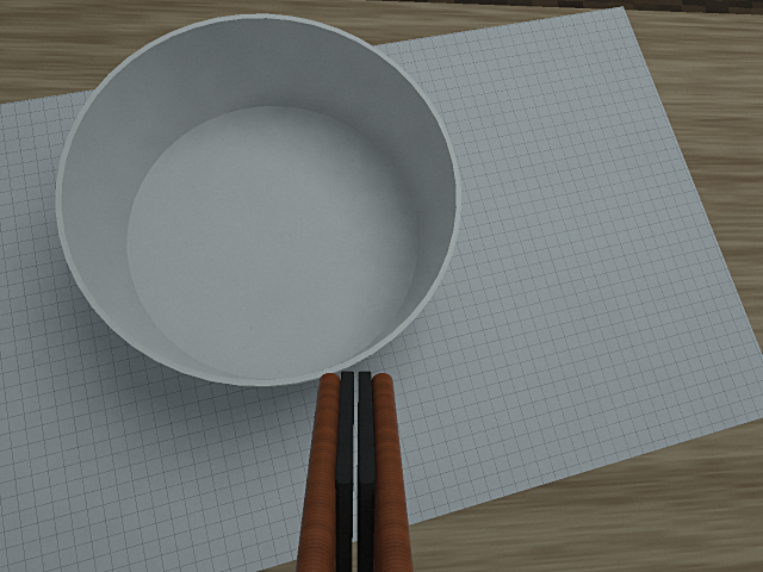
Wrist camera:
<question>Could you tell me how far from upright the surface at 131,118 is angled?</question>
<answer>5°.</answer>
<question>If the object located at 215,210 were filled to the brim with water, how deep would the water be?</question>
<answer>8.6cm.</answer>
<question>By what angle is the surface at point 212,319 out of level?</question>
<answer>0°.</answer>
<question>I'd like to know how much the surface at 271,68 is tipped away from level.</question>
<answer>85°.</answer>
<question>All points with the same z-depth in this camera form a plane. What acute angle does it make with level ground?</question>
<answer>15°.</answer>
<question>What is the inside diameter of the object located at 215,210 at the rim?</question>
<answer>21.8cm.</answer>
